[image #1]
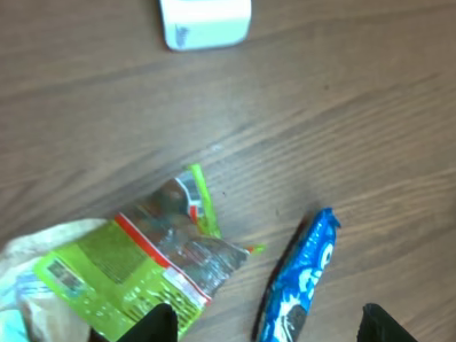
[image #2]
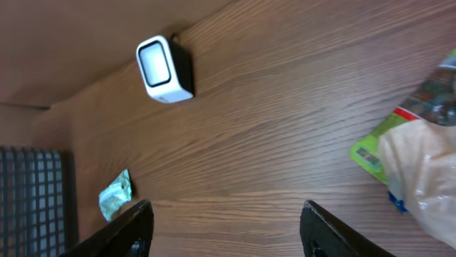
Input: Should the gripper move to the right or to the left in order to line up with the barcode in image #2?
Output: right
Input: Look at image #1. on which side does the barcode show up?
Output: left
